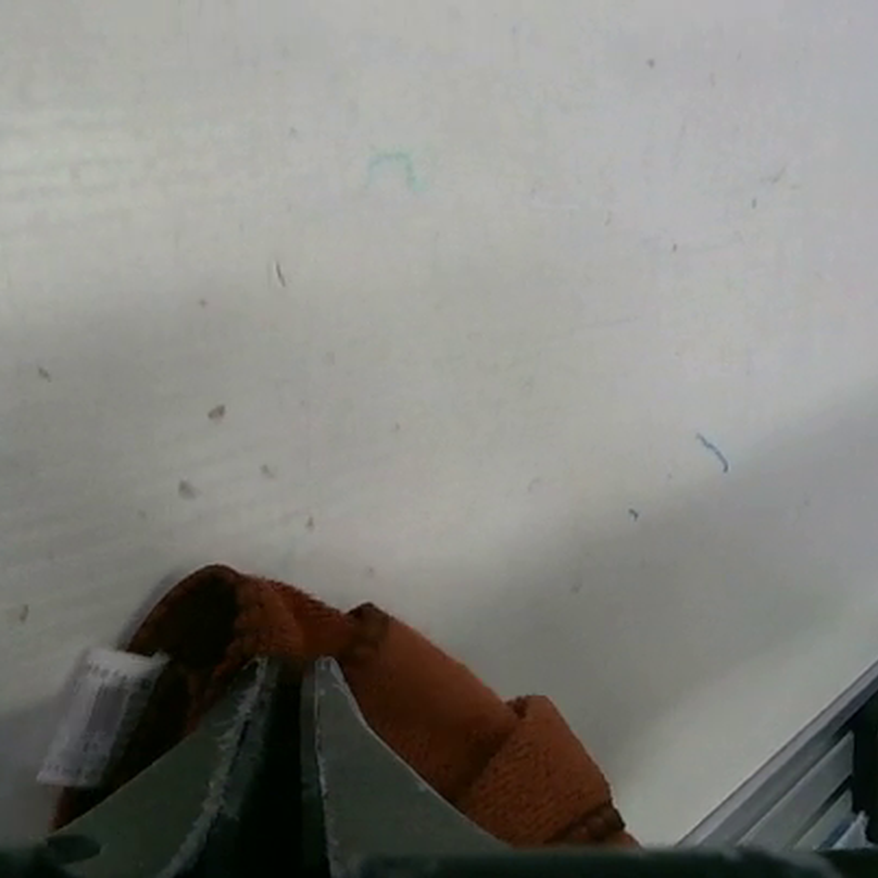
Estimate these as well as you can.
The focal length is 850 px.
The lateral correction needed for the rust-brown towel seen at 507,761 is to the right.
The side offset from the fingertips to the white tag seen at 111,683 works out to 3.3 centimeters to the left.
The white tag seen at 111,683 lies at roughly 15.4 centimeters from the camera.
